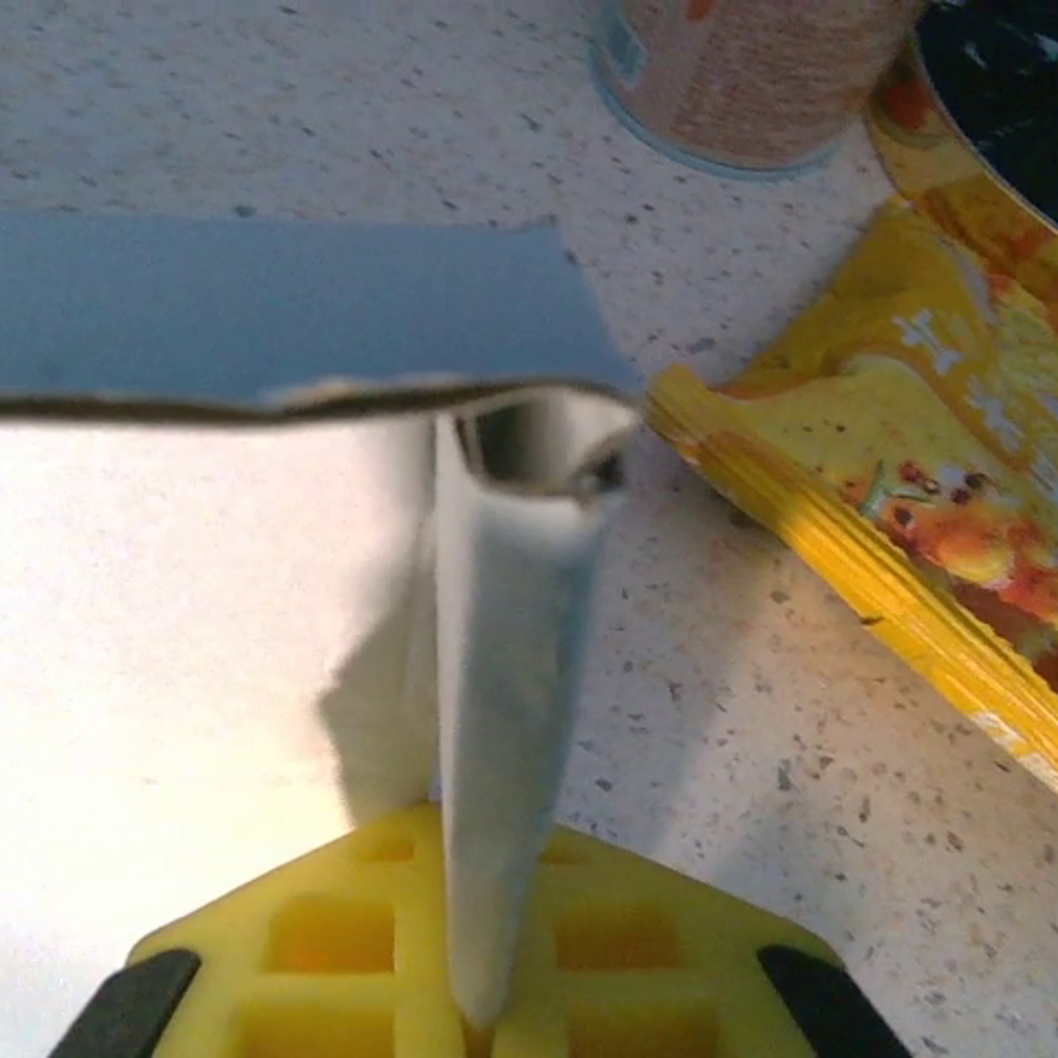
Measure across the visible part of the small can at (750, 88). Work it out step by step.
Real size ≈ 6.5 cm
Endpoints: (602, 88), (871, 88)
Size in pixels = 871 - 602 = 269 px
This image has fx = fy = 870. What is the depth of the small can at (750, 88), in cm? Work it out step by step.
Depth = focal length * real size / size in pixels = 870 * 6.5 / 269 = 21.0 cm
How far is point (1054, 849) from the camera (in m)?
0.162
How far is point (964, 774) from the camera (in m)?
0.166
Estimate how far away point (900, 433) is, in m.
0.150
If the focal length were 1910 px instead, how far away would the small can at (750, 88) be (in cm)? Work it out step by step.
Depth = focal length * real size / size in pixels = 1910 * 6.5 / 269 = 46.2 cm
